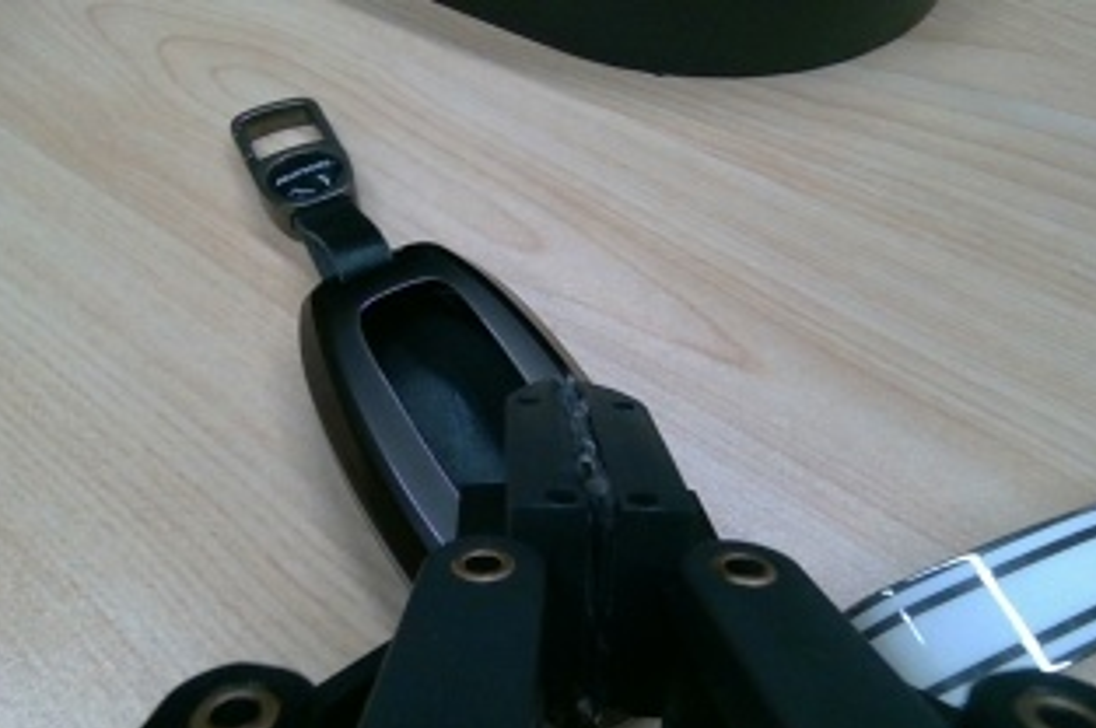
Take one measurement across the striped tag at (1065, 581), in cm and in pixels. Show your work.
Actual size ≈ 1.7 cm
Edges: (1044, 522), (1091, 650)
Size in pixels = √((1091 - 1044)² + (650 - 522)²) = 136 px
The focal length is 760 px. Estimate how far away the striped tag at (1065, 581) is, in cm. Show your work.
Distance from the camera = focal length · actual size / size in pixels = 760 · 1.7 / 136 = 9.5 cm
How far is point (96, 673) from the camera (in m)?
0.111
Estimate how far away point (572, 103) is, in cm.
18.4
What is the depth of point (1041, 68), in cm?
19.1
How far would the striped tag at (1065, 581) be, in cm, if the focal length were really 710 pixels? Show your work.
Distance from the camera = focal length · actual size / size in pixels = 710 · 1.7 / 136 = 8.9 cm
